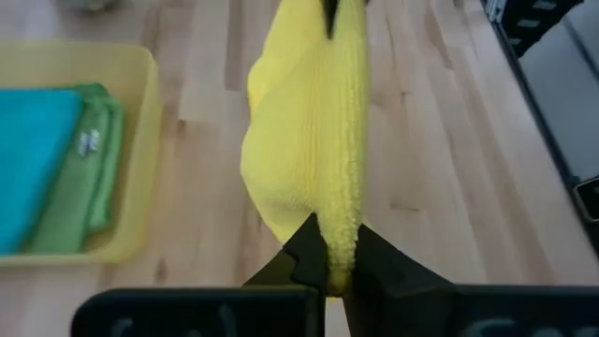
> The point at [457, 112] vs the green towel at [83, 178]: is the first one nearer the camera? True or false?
false
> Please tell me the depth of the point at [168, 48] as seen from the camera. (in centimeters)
34.5 centimeters
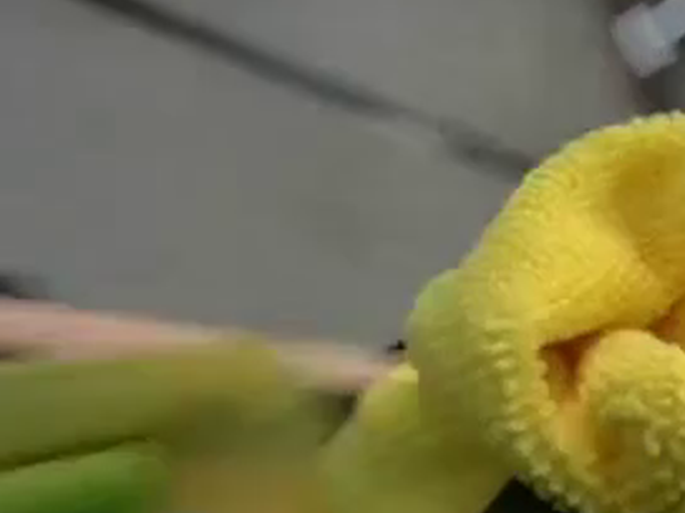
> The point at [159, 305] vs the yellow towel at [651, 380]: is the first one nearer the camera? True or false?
false
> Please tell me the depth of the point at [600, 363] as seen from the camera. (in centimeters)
7.9 centimeters
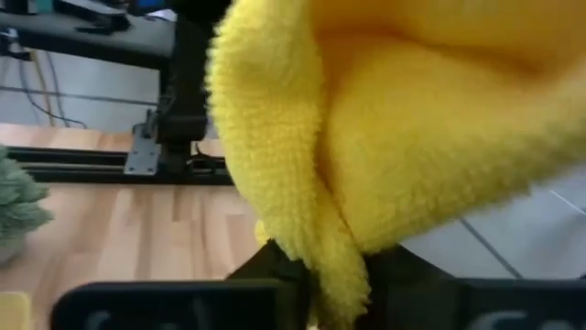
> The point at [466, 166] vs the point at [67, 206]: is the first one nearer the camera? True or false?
true
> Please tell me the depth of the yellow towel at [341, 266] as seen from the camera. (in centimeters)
7.0 centimeters
